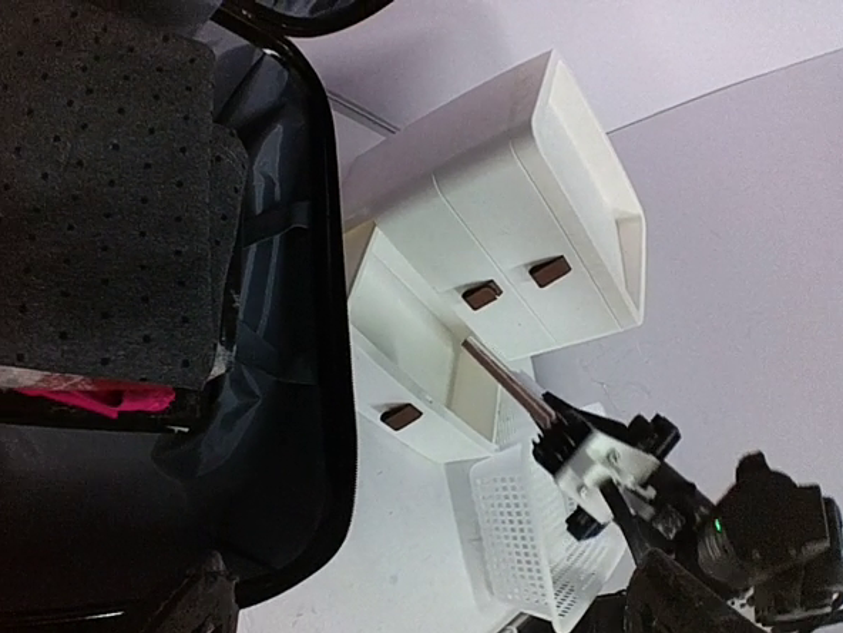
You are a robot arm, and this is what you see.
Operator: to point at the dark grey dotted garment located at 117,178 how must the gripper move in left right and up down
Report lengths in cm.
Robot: 16.7cm to the left, 7.2cm up
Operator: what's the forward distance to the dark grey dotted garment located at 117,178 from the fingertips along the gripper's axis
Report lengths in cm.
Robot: 16.3cm
